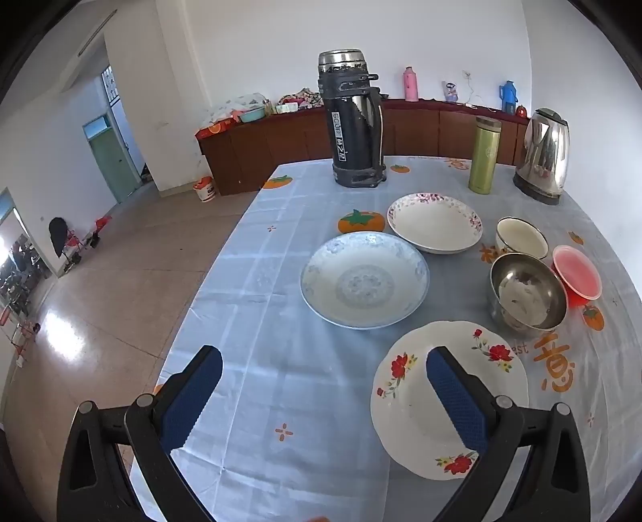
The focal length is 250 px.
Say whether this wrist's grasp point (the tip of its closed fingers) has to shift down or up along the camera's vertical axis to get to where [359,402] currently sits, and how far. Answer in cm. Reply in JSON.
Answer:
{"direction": "down", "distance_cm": 10.4}

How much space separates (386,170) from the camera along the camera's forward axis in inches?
23.98

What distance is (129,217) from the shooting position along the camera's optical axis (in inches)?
127.60

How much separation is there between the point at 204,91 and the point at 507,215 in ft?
10.45

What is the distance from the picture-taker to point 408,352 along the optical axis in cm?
25.2

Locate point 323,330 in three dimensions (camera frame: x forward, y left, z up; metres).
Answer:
(0.315, 0.000, -0.070)

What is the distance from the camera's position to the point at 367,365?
273 mm

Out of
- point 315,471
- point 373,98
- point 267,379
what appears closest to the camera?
point 315,471

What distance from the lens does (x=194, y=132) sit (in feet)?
7.99

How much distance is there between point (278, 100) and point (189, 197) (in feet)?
5.95

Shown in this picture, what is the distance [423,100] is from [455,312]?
2.44 meters

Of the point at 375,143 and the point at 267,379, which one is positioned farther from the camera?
the point at 375,143

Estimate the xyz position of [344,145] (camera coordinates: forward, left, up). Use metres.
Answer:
(0.491, -0.046, 0.291)

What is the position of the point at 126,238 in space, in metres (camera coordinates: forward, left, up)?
(2.678, 2.815, 0.548)

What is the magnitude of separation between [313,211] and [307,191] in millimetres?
106

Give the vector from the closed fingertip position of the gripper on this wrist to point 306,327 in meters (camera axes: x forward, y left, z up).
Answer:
(0.192, 0.022, -0.033)

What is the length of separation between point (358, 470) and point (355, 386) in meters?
0.10

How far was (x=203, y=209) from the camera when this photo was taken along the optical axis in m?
2.59

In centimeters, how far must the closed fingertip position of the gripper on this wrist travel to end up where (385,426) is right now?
14.3

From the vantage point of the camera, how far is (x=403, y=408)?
0.23 meters

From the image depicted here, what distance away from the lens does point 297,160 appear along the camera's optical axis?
7.337 ft

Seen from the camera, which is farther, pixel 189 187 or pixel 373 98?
pixel 189 187

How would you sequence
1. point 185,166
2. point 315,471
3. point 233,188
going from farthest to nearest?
1. point 185,166
2. point 233,188
3. point 315,471

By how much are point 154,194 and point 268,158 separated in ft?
9.63

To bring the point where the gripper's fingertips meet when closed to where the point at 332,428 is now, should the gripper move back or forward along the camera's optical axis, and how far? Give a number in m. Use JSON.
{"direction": "forward", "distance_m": 0.097}

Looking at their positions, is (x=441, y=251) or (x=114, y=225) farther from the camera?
(x=114, y=225)

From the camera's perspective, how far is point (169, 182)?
3098 mm
